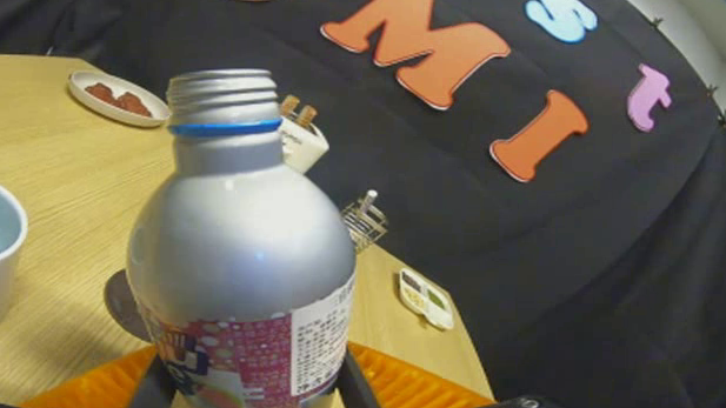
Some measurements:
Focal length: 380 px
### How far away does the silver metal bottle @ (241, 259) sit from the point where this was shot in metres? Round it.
0.09 metres

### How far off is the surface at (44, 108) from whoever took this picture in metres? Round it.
0.41 metres

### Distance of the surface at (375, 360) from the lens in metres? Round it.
0.14 metres

